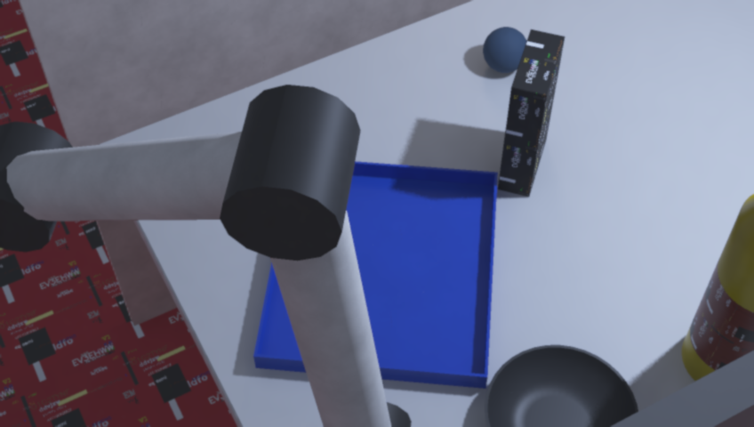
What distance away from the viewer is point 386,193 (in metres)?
1.276

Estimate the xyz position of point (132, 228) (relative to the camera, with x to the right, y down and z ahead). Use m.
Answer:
(-0.409, 0.024, 1.851)

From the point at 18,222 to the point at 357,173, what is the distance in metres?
0.537

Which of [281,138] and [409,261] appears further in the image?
[409,261]

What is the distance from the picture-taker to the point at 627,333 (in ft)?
3.831

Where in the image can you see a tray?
(412,275)

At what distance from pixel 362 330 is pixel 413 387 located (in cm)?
41.3

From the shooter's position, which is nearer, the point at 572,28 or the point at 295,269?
the point at 295,269

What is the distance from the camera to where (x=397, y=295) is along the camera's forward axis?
1.193m

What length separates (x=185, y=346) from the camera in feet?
6.672

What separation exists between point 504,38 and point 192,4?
471 millimetres

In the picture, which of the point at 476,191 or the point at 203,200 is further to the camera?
the point at 476,191

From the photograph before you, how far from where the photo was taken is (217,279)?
1210mm

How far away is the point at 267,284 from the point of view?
120.6cm

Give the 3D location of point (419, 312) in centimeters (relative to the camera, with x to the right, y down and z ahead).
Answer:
(4.5, 10.5, 118.0)

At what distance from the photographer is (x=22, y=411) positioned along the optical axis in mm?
1957

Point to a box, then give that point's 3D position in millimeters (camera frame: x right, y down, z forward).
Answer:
(530, 111), at (161, -107, 1163)

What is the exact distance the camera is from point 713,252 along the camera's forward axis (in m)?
1.229

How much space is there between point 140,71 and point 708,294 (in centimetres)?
90.1
